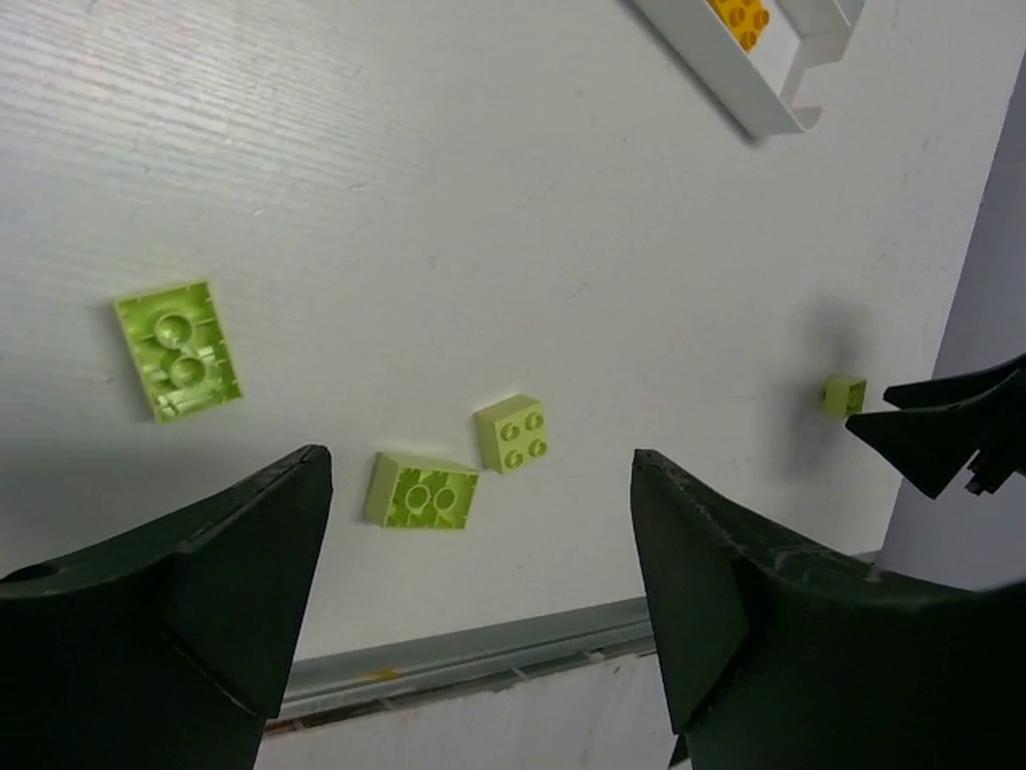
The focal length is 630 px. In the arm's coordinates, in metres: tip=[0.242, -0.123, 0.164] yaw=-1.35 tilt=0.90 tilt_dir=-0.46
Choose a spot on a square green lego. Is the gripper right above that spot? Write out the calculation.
Square green lego: at (172, 328)
Going straight down, the gripper lands at: (269, 366)
Gap right in the picture ≈ -0.039 m
Gap up in the picture ≈ 0.021 m
Picture right, in the arm's axes = (cos(yaw), sin(yaw)) = (cos(-1.35), sin(-1.35)) = (0.219, -0.976)
Picture up, in the arm's axes = (-sin(yaw), cos(yaw)) = (0.976, 0.219)
Move = gap right * picture right + gap up * picture up = -0.039 * (0.219, -0.976) + 0.021 * (0.976, 0.219) = (0.012, 0.043) m
Target = tip + move = (0.242, -0.123) + (0.012, 0.043) = (0.254, -0.080) m
Length of the move = sqrt(0.012^2 + 0.043^2) = 0.045 m
Lined up (within 0.02 m)? 0.045 >= 0.02, so no
